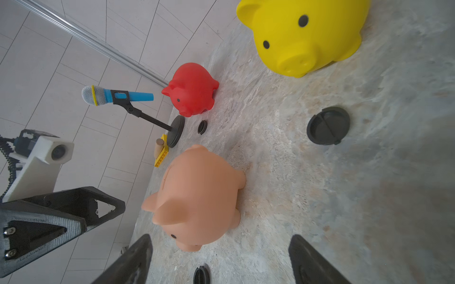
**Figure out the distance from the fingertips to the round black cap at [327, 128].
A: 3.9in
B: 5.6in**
B

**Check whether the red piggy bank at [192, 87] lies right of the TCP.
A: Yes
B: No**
B

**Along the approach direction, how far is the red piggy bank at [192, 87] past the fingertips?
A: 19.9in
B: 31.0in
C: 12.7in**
C

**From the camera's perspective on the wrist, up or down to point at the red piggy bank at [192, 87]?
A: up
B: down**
A

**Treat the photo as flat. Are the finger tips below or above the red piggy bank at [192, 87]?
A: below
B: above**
A

